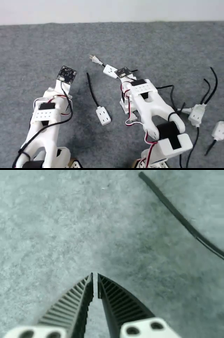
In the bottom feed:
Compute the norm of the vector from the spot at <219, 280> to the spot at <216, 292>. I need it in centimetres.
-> 1.0 centimetres.
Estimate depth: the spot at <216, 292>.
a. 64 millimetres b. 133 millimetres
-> b
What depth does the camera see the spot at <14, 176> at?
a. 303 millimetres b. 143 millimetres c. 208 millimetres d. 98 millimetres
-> c
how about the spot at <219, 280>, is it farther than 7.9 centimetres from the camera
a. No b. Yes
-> b
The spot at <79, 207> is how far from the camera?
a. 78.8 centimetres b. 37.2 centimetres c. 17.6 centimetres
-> c
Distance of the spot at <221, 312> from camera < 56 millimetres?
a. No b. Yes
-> a
